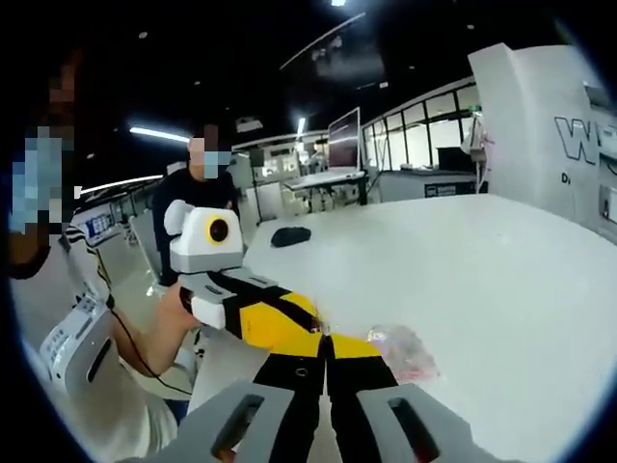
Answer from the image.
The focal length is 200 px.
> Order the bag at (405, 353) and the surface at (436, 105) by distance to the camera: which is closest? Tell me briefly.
The bag at (405, 353), it seems.
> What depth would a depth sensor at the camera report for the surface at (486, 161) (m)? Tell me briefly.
Roughly 1.815 metres.
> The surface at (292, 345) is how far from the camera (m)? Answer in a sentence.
I'd say 0.089 metres.
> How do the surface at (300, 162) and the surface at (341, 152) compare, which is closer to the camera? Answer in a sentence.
The surface at (341, 152) is closer.
